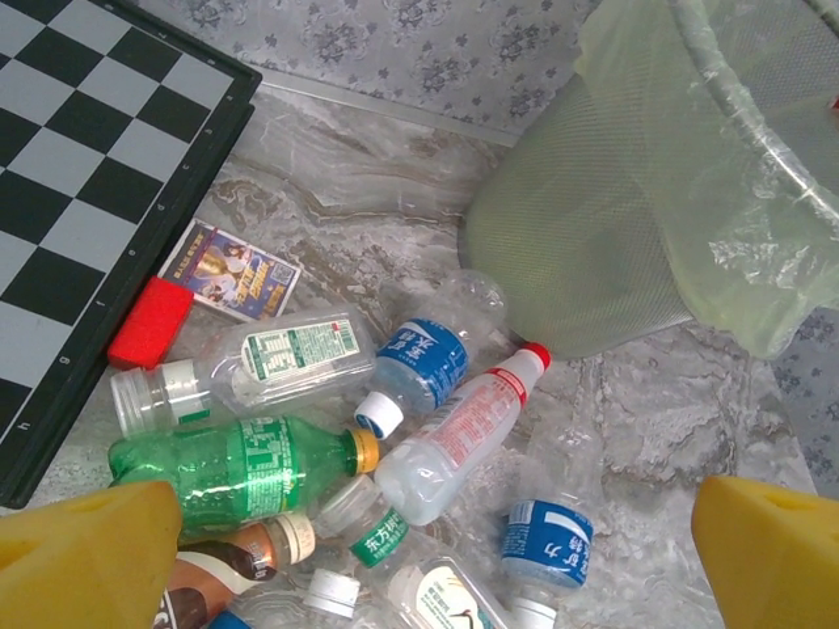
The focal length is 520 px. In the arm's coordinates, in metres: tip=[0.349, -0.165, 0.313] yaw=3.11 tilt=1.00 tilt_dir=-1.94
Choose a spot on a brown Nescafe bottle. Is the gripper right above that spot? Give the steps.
Brown Nescafe bottle: at (216, 569)
Spot straight below the gripper: (231, 554)
Gap right in the image ≈ -0.007 m
Gap up in the image ≈ -0.007 m
Image right, in the arm's axes = (cos(yaw), sin(yaw)) = (cos(3.11), sin(3.11)) = (-1.000, 0.032)
Image up, in the arm's axes = (-sin(yaw), cos(yaw)) = (-0.032, -1.000)
Move = gap right × image right + gap up × image up = -0.007 × (-1.000, 0.032) + (-0.007) × (-0.032, -1.000) = (0.007, 0.007) m
Goal = tip + move = (0.349, -0.165) + (0.007, 0.007) = (0.356, -0.158) m
Distance to move = √(0.007² + 0.007²) = 0.010 m
Lined up (within 0.02 m)? 0.010 < 0.02, so yes
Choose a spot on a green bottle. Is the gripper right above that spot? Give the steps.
Green bottle: at (237, 472)
Spot straight below the gripper: (231, 554)
Gap right in the image ≈ -0.006 m
Gap up in the image ≈ 0.043 m
Image right, in the arm's axes = (cos(yaw), sin(yaw)) = (cos(3.11), sin(3.11)) = (-1.000, 0.032)
Image up, in the arm's axes = (-sin(yaw), cos(yaw)) = (-0.032, -1.000)
Move = gap right × image right + gap up × image up = -0.006 × (-1.000, 0.032) + 0.043 × (-0.032, -1.000) = (0.005, -0.043) m
Goal = tip + move = (0.349, -0.165) + (0.005, -0.043) = (0.354, -0.208) m
Distance to move = √(0.005² + (-0.043)²) = 0.043 m
Lined up (within 0.02 m)? 0.043 ≥ 0.02, so no
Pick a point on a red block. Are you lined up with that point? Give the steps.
Red block: at (152, 324)
Spot straight below the gripper: (231, 554)
Gap right in the image ≈ -0.071 m
Gap up in the image ≈ 0.135 m
Image right, in the arm's axes = (cos(yaw), sin(yaw)) = (cos(3.11), sin(3.11)) = (-1.000, 0.032)
Image up, in the arm's axes = (-sin(yaw), cos(yaw)) = (-0.032, -1.000)
Move = gap right × image right + gap up × image up = -0.071 × (-1.000, 0.032) + 0.135 × (-0.032, -1.000) = (0.067, -0.137) m
Goal = tip + move = (0.349, -0.165) + (0.067, -0.137) = (0.416, -0.302) m
Distance to move = √(0.067² + (-0.137)²) = 0.153 m
Lined up (within 0.02 m)? 0.153 ≥ 0.02, so no
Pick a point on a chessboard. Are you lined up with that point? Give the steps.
Chessboard: at (123, 112)
Spot straight below the gripper: (231, 554)
Gap right in the image ≈ -0.125 m
Gap up in the image ≈ 0.285 m
Image right, in the arm's axes = (cos(yaw), sin(yaw)) = (cos(3.11), sin(3.11)) = (-1.000, 0.032)
Image up, in the arm's axes = (-sin(yaw), cos(yaw)) = (-0.032, -1.000)
Move = gap right × image right + gap up × image up = -0.125 × (-1.000, 0.032) + 0.285 × (-0.032, -1.000) = (0.116, -0.289) m
Goal = tip + move = (0.349, -0.165) + (0.116, -0.289) = (0.465, -0.454) m
Distance to move = √(0.116² + (-0.289)²) = 0.311 m
Lined up (within 0.02 m)? 0.311 ≥ 0.02, so no
